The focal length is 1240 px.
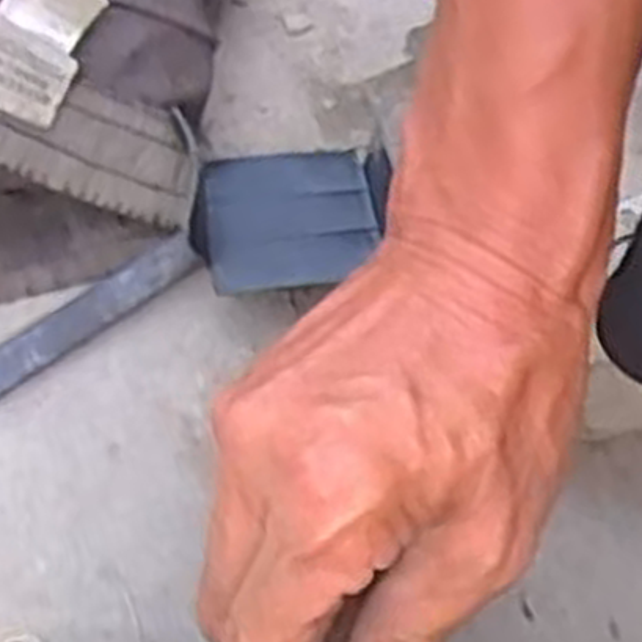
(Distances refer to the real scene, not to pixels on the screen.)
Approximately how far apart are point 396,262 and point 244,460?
0.069 metres

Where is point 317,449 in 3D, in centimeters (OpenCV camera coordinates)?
(-0.1, 2.9, 29.8)

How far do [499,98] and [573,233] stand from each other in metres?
0.039

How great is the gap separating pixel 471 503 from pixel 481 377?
0.097 feet

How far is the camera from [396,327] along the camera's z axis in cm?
32.3

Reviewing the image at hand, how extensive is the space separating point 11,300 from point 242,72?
0.154 m

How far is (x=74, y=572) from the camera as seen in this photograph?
0.405 metres

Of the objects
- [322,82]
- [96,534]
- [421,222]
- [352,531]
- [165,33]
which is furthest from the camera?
[322,82]

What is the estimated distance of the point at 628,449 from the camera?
18.29 inches

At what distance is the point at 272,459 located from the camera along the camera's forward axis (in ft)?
1.002

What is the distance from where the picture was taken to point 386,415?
0.304 meters

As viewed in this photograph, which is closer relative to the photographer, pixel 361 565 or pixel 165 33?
pixel 361 565

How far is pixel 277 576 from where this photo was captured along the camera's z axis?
11.98 inches

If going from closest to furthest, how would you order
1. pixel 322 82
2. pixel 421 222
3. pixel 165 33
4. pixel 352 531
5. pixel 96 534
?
pixel 352 531
pixel 421 222
pixel 96 534
pixel 165 33
pixel 322 82

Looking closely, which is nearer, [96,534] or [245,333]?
[96,534]

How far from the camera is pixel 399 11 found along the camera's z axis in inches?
22.33

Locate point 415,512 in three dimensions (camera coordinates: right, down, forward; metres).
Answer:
(0.021, 0.044, 0.303)

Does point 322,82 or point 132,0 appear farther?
point 322,82

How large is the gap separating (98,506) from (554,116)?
0.202m

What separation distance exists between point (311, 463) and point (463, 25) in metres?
0.119

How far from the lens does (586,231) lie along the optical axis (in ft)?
1.061

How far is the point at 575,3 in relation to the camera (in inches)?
12.01

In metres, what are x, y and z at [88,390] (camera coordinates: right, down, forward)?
(-0.082, 0.024, 0.438)
